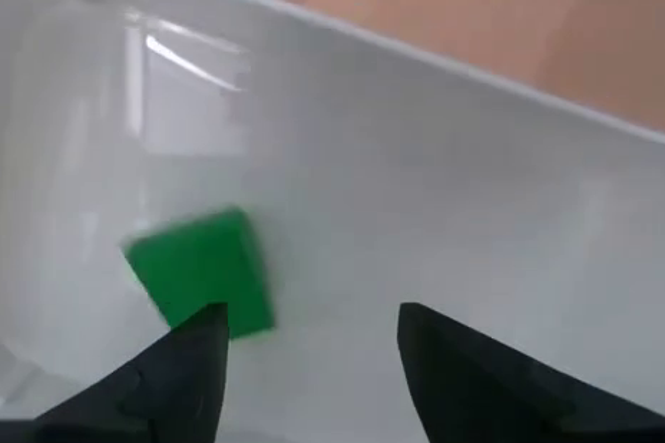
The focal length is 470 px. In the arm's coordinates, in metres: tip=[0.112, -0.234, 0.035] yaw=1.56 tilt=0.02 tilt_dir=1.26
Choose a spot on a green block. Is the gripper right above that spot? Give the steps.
Green block: pixel (202, 270)
Spot straight below the gripper: (295, 258)
Error right in the image ≈ -0.028 m
Error up in the image ≈ 0.003 m
Image right, in the arm's axes = (cos(yaw), sin(yaw)) = (cos(1.56), sin(1.56)) = (0.011, 1.000)
Image up, in the arm's axes = (-sin(yaw), cos(yaw)) = (-1.000, 0.011)
Move = error right × image right + error up × image up = -0.028 × (0.011, 1.000) + 0.003 × (-1.000, 0.011) = (-0.003, -0.028) m
Goal = tip + move = (0.112, -0.234) + (-0.003, -0.028) = (0.109, -0.262) m
Distance to move = √((-0.003)² + (-0.028)²) = 0.028 m
Lined up (within 0.02 m)? 0.028 ≥ 0.02, so no
